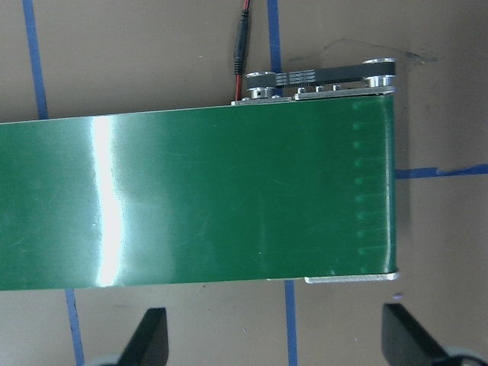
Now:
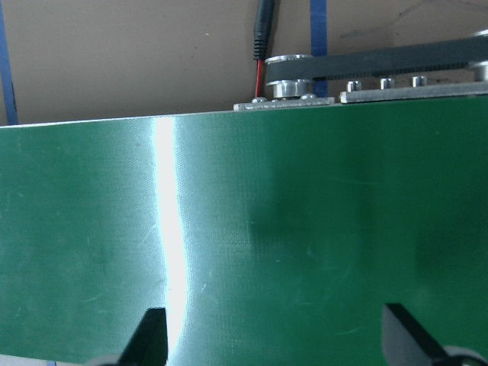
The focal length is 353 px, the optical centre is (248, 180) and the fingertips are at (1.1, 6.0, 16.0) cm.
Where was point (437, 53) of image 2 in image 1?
[346, 72]
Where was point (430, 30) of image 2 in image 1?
[342, 57]
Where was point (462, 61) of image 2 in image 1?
[359, 76]
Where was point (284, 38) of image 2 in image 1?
[253, 61]
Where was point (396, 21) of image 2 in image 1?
[322, 52]
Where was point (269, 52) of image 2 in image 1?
[244, 70]
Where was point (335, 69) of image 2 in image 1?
[288, 81]
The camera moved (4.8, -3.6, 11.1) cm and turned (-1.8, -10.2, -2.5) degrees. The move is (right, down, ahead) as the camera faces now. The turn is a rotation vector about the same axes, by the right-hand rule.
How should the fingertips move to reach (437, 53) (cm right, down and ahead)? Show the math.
In image 1: (346, 72)
Lens distortion: small, but there's too little parallax to triangulate reliably
Estimated depth ~ 15.7 cm
Right of the camera = (x - centre x) * depth / focal length = (437 - 248) * 15.7 / 353 = 8.4 cm
Down from the camera = (y - centre y) * depth / focal length = (53 - 180) * 15.7 / 353 = -5.6 cm
Offset = (right, down, depth) - fingertips = (8.4, -5.6, 15.7) - (1.1, 6.0, 16.0) = (7.3, -11.6, -0.3) cm
Between the fingers? no
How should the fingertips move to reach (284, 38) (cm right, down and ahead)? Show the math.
In image 1: (253, 61)
Lens distortion: small
Without the rotation = (253, 61) rotated by (1.8, 10.2, 2.5) degrees = (323, 48)
Disparity in x = 323 - 284 = 39 px
Pixels from centre = 323 - 248 = 75 px
Depth = (focal length * move right - pixels from centre * move ahead) / disparity = (353 * 4.8 - 75 * 11.1) / 39 = (1694.4 - 832.5) / 39 = 861.9 / 39 = 22.1 cm
Right of the camera = (x - centre x) * depth / focal length = (284 - 248) * 22.1 / 353 = 2.3 cm
Down from the camera = (y - centre y) * depth / focal length = (38 - 180) * 22.1 / 353 = -8.9 cm
Offset = (right, down, depth) - fingertips = (2.3, -8.9, 22.1) - (1.1, 6.0, 16.0) = (1.2, -14.9, 6.1) cm
Between the fingers? no
